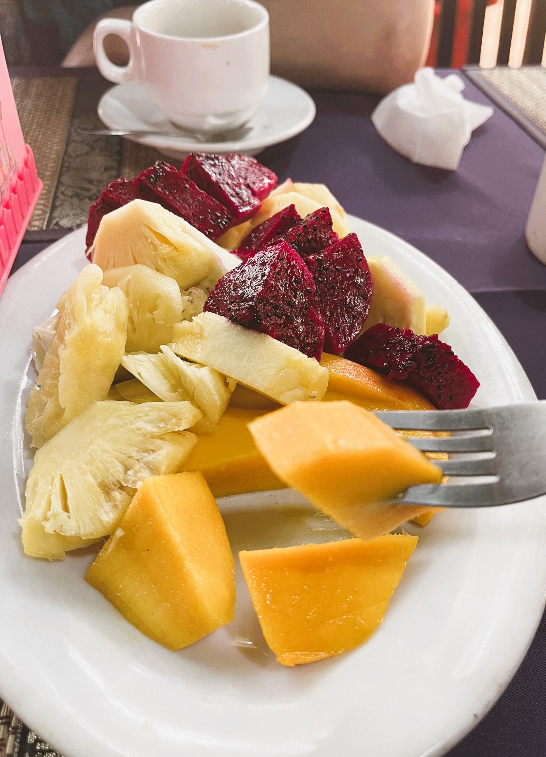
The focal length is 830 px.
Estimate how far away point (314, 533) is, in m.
0.301
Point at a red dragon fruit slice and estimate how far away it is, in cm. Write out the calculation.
Position in the image: (417, 364)
Edge pixels: (360, 337), (475, 393)
Apparent span = √((475 - 360)² + (393 - 337)²) = 128 px
True span ≈ 4.9 cm
Distance = focal length × true span / apparent span = 830 × 4.9 / 128 = 31.8 cm
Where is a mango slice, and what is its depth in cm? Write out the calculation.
Position in the image: (344, 463)
Edge pixels: (256, 418), (426, 508)
Apparent span = √((426 - 256)² + (508 - 418)²) = 192 px
True span ≈ 5.9 cm
Distance = focal length × true span / apparent span = 830 × 5.9 / 192 = 25.5 cm
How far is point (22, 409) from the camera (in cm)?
32.2
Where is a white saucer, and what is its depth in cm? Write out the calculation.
Position in the image: (257, 134)
Edge pixels: (101, 120), (313, 119)
Apparent span = √((313 - 101)² + (120 - 119)²) = 212 px
True span ≈ 12.4 cm
Distance = focal length × true span / apparent span = 830 × 12.4 / 212 = 48.5 cm
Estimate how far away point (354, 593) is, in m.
0.275
